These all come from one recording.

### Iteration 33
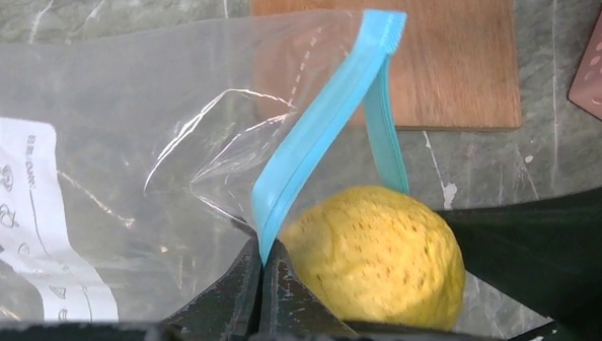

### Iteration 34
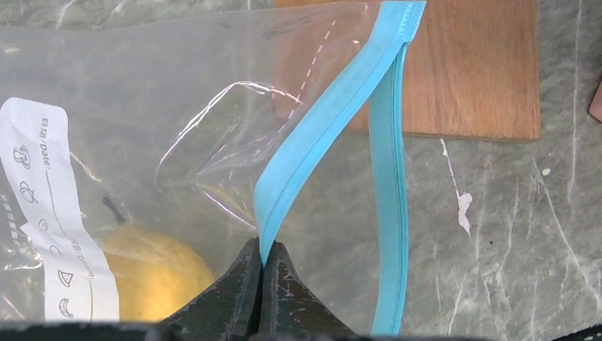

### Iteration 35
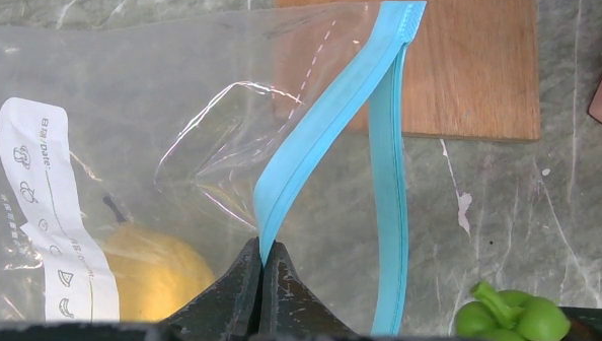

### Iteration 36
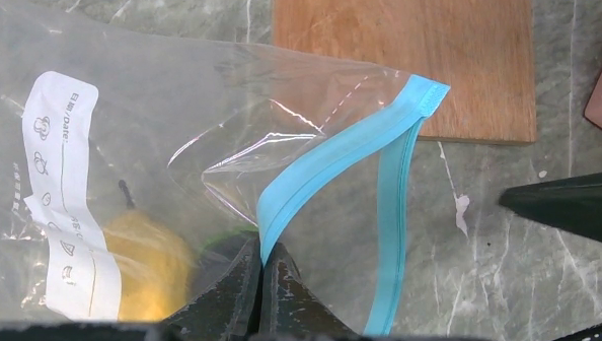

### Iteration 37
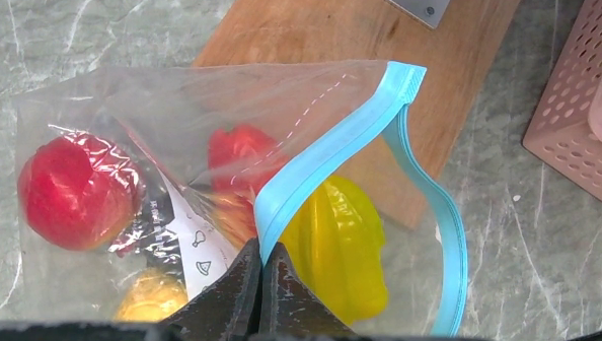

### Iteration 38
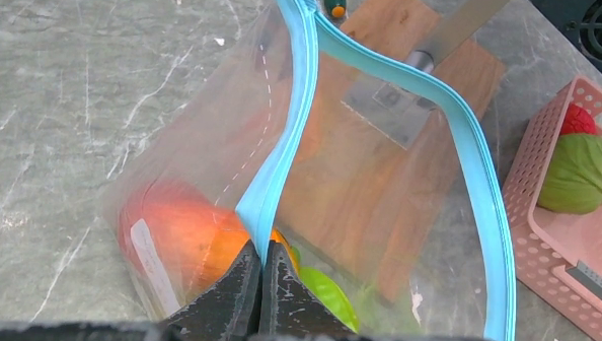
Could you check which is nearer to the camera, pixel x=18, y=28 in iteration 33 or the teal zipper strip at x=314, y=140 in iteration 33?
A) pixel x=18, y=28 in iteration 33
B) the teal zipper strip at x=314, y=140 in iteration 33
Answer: B
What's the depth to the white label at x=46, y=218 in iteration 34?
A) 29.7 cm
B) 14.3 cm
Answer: A
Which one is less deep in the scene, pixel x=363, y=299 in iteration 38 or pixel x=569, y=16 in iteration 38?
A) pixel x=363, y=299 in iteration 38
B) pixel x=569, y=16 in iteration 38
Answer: B
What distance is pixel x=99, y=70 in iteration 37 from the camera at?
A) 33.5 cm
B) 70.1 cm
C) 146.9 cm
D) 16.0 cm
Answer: A
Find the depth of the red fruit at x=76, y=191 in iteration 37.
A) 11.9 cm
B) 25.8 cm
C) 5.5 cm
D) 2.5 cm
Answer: B
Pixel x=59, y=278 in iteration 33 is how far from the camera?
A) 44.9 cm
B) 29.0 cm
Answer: B
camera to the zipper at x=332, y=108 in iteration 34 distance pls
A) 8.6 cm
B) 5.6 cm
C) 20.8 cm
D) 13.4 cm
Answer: D
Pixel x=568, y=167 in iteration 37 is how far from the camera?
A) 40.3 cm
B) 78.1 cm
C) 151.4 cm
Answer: A
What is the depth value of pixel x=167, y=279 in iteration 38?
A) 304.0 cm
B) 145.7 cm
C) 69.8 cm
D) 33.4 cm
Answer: D
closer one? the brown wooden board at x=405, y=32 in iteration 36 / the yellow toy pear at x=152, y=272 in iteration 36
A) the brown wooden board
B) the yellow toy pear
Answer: B
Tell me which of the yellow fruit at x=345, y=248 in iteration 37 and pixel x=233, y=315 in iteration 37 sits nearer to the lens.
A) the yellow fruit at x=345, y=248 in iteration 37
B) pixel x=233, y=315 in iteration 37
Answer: B
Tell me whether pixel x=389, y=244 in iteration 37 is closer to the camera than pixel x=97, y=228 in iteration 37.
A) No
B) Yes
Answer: A
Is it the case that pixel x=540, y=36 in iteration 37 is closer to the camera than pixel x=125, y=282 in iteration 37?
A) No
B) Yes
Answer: A
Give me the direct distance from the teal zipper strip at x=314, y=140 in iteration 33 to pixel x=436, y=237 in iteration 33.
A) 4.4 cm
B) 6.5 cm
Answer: B
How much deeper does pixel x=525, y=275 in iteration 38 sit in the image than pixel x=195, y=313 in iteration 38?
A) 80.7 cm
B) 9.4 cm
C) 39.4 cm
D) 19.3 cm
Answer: C
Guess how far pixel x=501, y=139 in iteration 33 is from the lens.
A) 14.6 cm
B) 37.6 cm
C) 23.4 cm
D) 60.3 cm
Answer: B
